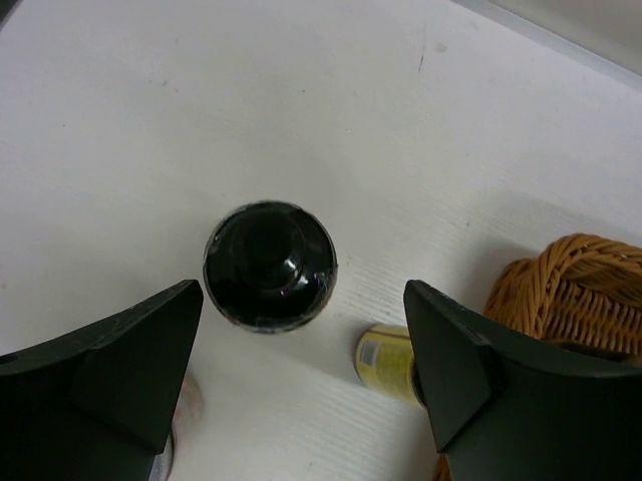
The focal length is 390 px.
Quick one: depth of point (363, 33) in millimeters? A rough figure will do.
311 mm
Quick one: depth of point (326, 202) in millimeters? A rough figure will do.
284 mm
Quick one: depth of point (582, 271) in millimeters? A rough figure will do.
252 mm
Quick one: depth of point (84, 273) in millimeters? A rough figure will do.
263 mm
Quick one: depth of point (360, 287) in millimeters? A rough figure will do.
277 mm
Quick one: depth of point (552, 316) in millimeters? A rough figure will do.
279 mm
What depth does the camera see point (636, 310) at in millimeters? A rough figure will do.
281 mm
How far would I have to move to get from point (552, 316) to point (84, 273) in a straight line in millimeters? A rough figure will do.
329 mm
